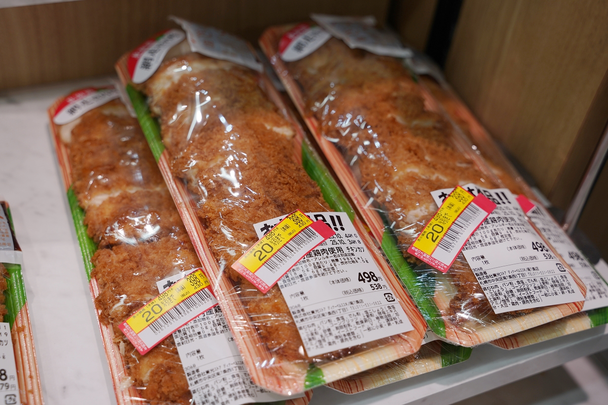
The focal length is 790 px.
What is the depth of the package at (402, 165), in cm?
53.6
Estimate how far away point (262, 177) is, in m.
0.479
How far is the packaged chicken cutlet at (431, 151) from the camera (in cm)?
53.6
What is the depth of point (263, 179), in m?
0.479
